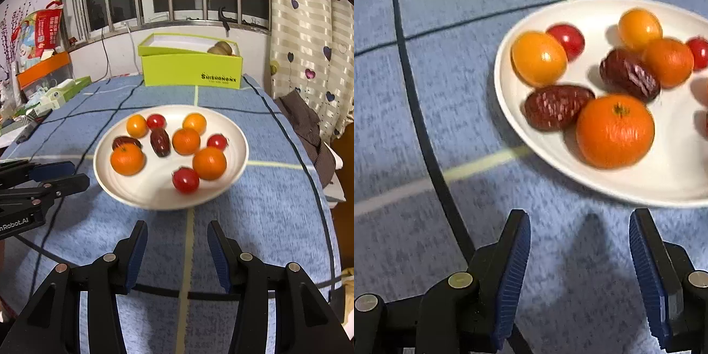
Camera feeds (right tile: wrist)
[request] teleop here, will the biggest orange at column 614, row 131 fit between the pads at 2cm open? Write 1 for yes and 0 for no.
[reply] 0
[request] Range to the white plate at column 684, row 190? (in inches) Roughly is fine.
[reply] ~6in
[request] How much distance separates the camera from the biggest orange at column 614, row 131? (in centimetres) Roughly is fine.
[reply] ~15cm
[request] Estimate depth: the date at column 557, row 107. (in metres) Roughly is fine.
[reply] ~0.17m
